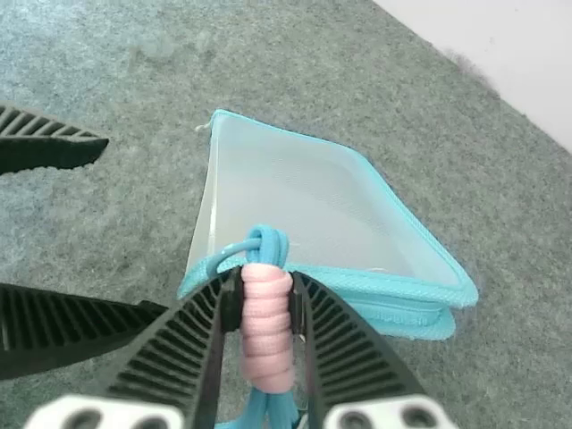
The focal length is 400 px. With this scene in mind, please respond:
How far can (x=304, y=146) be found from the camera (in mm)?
333

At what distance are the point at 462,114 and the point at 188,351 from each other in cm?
36.8

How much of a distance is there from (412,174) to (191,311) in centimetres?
27.8

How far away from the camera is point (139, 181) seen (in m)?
0.306

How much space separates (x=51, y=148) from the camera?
13.5cm

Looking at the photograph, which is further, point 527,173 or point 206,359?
point 527,173

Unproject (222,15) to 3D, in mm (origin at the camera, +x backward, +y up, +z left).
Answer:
(-394, 194, 70)

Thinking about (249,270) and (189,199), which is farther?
(189,199)

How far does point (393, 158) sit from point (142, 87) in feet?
0.732

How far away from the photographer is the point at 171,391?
0.081 metres

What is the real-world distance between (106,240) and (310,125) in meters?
0.188

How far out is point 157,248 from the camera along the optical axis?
0.286 meters

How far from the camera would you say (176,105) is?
34.0 cm

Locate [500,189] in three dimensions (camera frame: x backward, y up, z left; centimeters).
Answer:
(-35.3, 2.3, -18.0)

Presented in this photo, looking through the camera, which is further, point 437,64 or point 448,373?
point 437,64

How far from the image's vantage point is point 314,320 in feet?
0.357

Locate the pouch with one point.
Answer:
(305, 202)

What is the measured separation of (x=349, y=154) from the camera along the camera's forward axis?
339 millimetres
